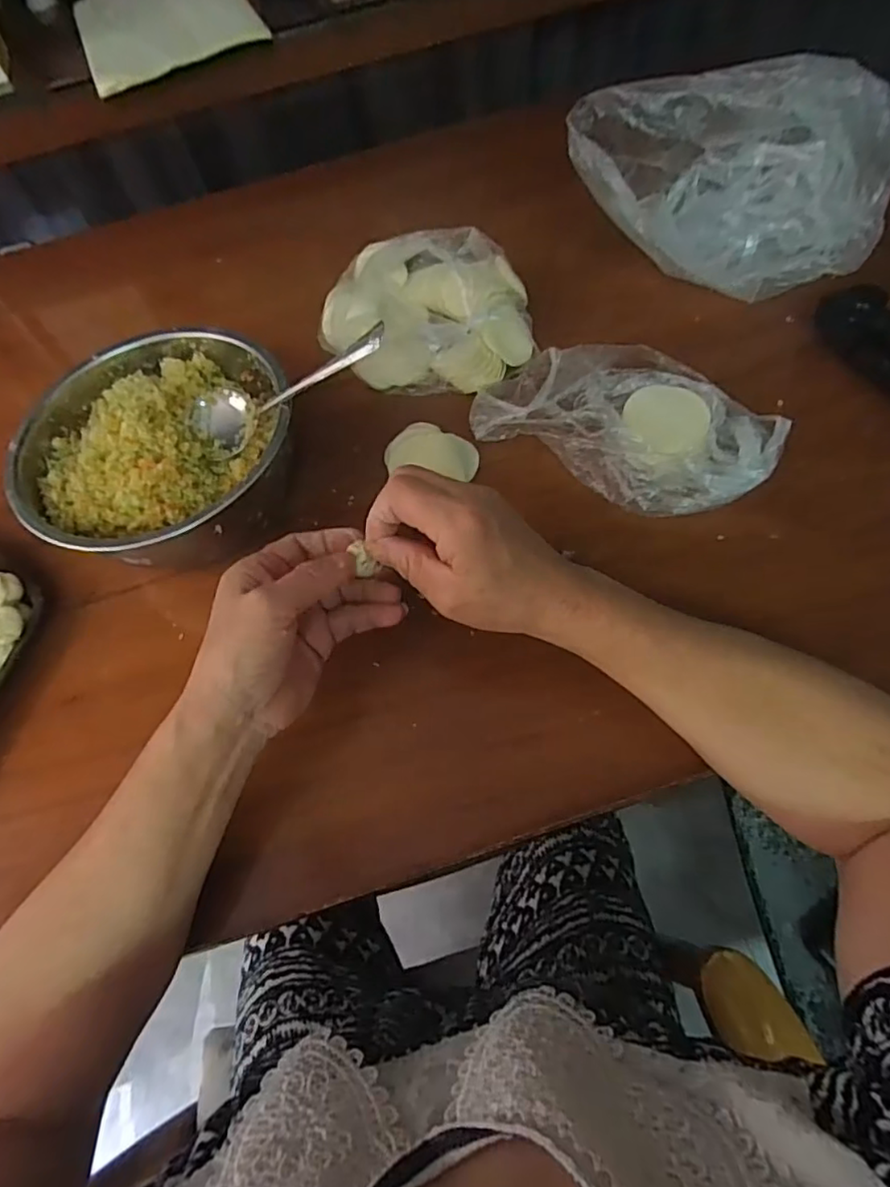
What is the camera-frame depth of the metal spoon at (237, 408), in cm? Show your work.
Edge pixels: (215, 444), (381, 322)
Actual size across the view ≈ 13.0 cm
Size in pixels = √((381 − 215)² + (444 − 322)²) = 206 px
Focal length ≈ 600 px
Depth = focal length × actual size / size in pixels = 600 × 13.0 / 206 = 37.9 cm
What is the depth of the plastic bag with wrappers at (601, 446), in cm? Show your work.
Edge pixels: (515, 373), (758, 486)
Actual size across the view ≈ 19.2 cm
Size in pixels = √((758 − 515)² + (486 − 373)²) = 268 px
Depth = focal length × actual size / size in pixels = 600 × 19.2 / 268 = 43.0 cm
